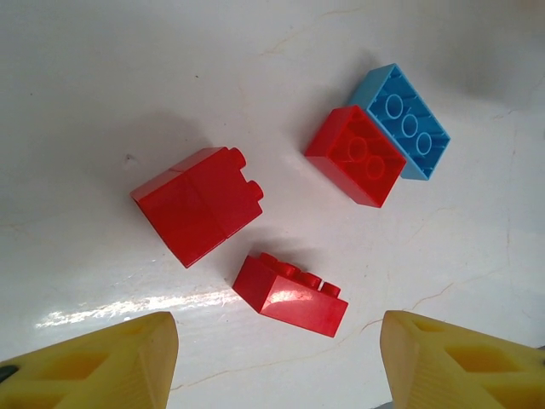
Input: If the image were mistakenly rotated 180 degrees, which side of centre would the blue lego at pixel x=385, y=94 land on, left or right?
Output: left
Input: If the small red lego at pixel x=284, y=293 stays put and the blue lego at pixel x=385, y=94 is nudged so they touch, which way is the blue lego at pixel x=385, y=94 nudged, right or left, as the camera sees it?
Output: left
